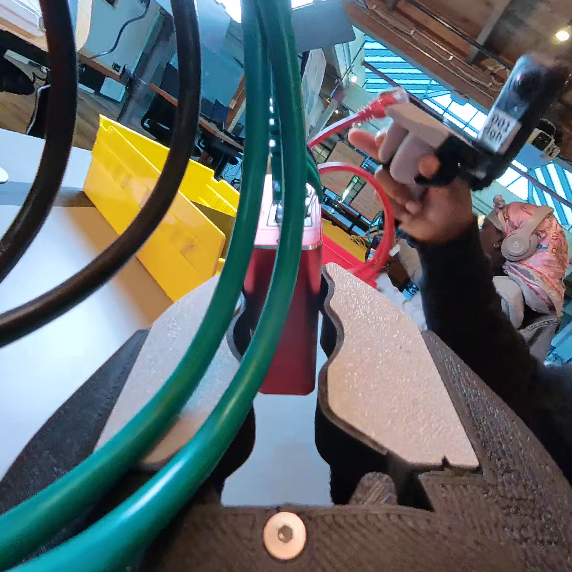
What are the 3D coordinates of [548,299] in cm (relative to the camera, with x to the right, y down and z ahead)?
(73.0, 3.8, 98.5)

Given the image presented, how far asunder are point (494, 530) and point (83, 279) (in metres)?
0.082

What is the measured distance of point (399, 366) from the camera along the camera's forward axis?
0.272ft

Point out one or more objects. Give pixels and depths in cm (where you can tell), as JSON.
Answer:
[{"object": "yellow bin", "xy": [185, 243], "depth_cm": 37.1}, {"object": "black cord", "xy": [187, 47]}, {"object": "red plug", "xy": [383, 101], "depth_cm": 28.6}, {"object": "red switch", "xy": [291, 325]}, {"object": "seated person", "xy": [528, 264], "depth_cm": 107.6}]

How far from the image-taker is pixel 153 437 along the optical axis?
64 mm

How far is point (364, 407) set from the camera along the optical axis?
73mm

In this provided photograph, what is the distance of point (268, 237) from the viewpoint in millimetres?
105

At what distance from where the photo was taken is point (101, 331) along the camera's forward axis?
28.5 centimetres

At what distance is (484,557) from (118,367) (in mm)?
76

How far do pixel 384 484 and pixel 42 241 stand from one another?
384 millimetres

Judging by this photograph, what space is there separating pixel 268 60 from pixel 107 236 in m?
0.407

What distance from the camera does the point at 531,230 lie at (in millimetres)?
1108

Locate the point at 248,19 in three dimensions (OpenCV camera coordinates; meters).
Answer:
(-0.008, -0.056, 0.076)

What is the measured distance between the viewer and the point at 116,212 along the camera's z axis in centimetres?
44.5

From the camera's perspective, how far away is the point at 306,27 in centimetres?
67.7
